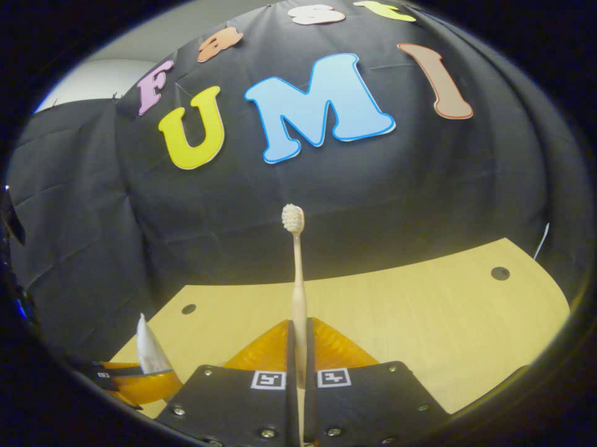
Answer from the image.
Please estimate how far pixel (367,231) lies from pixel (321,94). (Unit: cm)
43.3 cm
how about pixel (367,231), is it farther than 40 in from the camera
no
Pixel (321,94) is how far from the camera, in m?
0.416 m
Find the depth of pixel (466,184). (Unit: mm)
376 mm
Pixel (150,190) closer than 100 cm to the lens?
yes
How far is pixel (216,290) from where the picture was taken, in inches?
22.4 in
